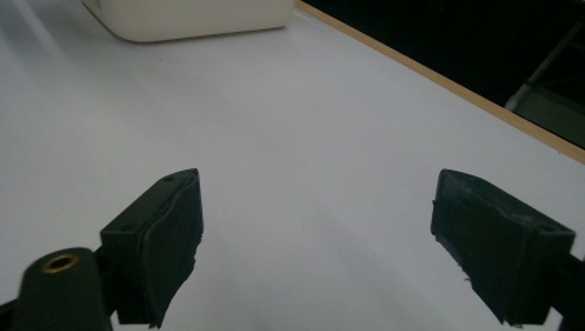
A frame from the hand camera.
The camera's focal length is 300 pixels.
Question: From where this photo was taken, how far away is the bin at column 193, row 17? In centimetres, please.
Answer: I'd estimate 32.7 cm.

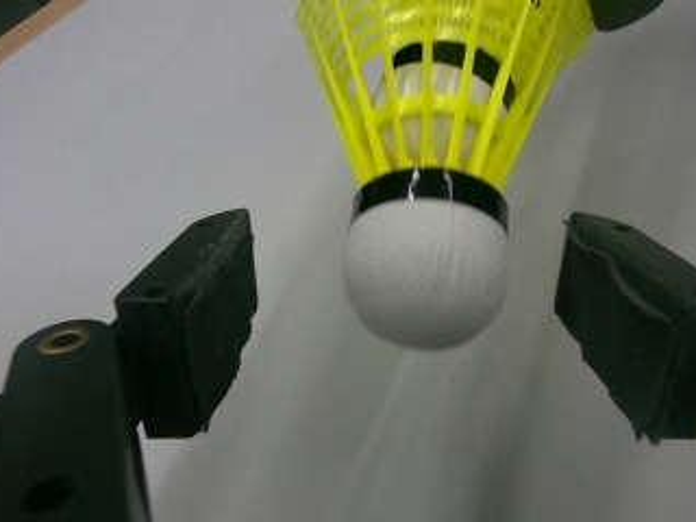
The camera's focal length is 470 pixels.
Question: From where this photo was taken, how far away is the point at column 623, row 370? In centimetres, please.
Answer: I'd estimate 8.0 cm.

